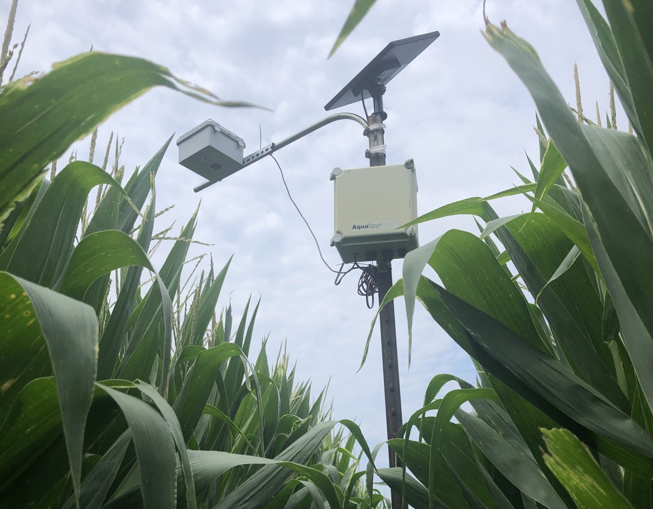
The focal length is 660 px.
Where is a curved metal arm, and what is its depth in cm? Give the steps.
Pixel: (290, 140)
Edge pixels: (193, 188), (359, 115)
Size in pixels = sqrt((359 - 193)^2 + (188 - 115)^2) = 181 px
True size ≈ 71.7 cm
Distance = focal length * true size / size in pixels = 660 * 71.7 / 181 = 261.4 cm
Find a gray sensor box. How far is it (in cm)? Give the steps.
Pixel: (374, 211)
Edge pixels: (360, 261), (388, 166)
Size in pixels = sqrt((388 - 360)^2 + (261 - 166)^2) = 99 px
True size ≈ 33.2 cm
Distance = focal length * true size / size in pixels = 660 * 33.2 / 99 = 221.3 cm
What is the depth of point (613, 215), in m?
0.889
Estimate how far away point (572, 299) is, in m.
1.033
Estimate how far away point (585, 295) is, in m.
1.032
